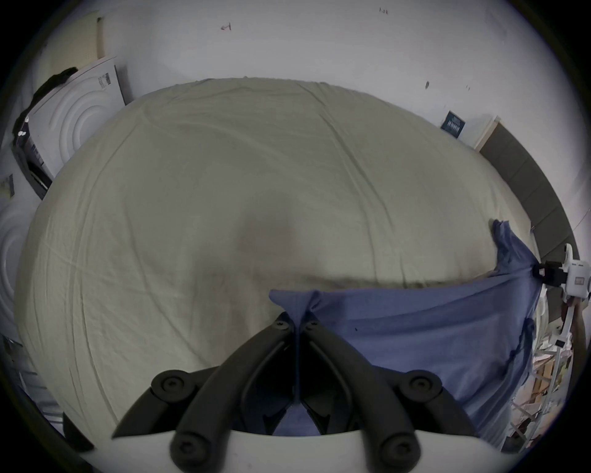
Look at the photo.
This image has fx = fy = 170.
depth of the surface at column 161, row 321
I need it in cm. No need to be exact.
11 cm.
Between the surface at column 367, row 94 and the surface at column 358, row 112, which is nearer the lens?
The surface at column 358, row 112.
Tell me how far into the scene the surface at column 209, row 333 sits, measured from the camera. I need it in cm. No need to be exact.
12 cm.
